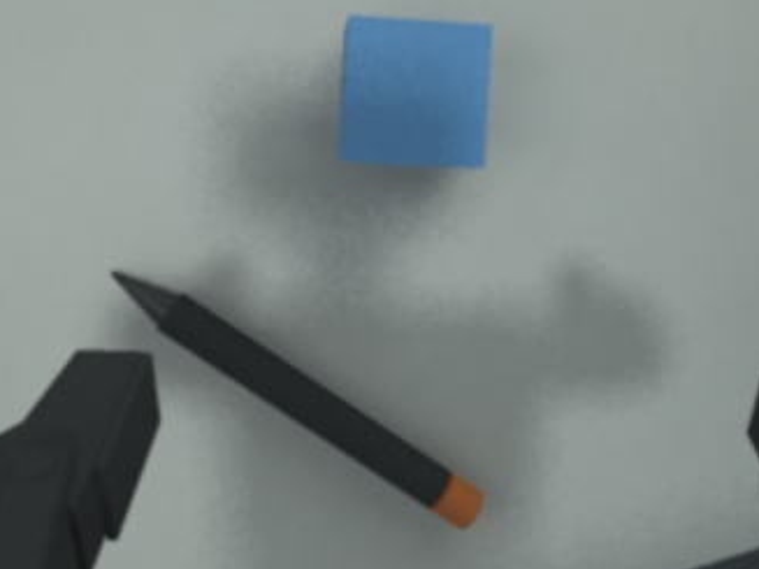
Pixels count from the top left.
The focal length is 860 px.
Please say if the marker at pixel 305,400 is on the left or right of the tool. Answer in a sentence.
For alignment with the marker at pixel 305,400, the direction of travel is left.
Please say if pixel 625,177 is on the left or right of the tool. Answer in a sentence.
For alignment with pixel 625,177, the direction of travel is right.
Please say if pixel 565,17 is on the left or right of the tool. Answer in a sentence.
For alignment with pixel 565,17, the direction of travel is right.
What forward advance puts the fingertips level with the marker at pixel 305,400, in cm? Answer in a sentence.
Ignoring sideways offset, the marker at pixel 305,400 is ahead of the fingertips along the gripper's axis by 10.2 cm.
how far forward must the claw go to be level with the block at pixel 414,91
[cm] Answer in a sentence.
Along where the gripper points, the separation between its tips and the block at pixel 414,91 is 11.8 cm.
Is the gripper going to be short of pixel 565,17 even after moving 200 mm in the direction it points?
nope
